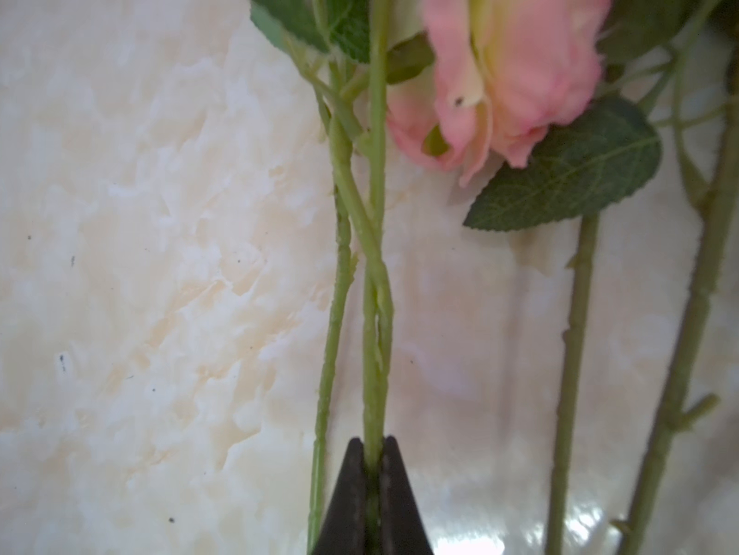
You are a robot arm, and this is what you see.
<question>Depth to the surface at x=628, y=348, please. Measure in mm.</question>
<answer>~97 millimetres.</answer>
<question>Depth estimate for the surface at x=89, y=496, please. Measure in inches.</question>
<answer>~5.9 inches.</answer>
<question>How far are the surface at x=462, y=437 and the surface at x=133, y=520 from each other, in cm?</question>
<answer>~15.6 centimetres.</answer>
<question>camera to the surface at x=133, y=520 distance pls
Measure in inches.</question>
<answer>~5.7 inches.</answer>
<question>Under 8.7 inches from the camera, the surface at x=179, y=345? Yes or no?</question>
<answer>Yes.</answer>
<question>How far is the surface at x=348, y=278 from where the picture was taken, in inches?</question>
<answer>~4.7 inches.</answer>
